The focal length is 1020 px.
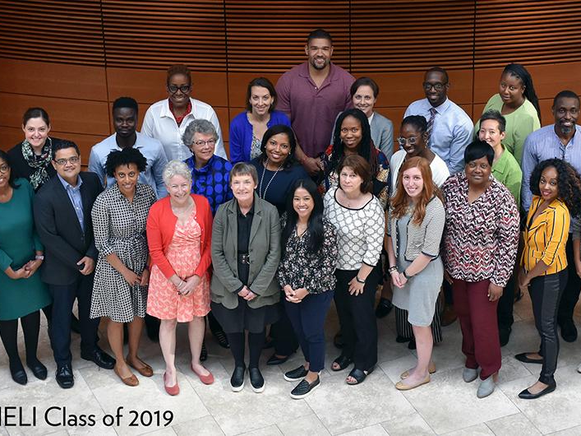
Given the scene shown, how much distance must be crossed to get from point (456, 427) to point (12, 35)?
5809 millimetres

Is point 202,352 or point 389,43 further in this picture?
point 389,43

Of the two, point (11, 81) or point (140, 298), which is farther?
point (11, 81)

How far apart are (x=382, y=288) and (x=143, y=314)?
82.4 inches

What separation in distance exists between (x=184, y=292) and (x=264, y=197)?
0.82m

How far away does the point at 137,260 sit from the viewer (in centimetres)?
663

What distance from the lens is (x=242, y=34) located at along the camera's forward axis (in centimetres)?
952

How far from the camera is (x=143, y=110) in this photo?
9.81m

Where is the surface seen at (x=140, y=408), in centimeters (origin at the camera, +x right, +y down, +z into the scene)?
(-97, 123, 664)

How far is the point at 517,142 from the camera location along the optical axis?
7.33 metres

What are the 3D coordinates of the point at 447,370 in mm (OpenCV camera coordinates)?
(1079, 1048, 7010)

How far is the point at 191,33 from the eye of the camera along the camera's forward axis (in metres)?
9.54

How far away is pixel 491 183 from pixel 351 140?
972mm

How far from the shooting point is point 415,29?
949cm

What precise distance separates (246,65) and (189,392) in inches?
151

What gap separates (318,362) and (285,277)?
2.25 feet

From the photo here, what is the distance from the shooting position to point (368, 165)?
248 inches

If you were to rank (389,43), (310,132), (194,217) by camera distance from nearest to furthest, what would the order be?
(194,217)
(310,132)
(389,43)

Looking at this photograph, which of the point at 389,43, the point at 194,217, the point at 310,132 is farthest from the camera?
the point at 389,43

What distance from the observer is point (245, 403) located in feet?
21.9

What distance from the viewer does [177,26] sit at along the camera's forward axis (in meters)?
9.53

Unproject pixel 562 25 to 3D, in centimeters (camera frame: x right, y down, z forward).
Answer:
(258, -182, 962)

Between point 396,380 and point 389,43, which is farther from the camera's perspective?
point 389,43
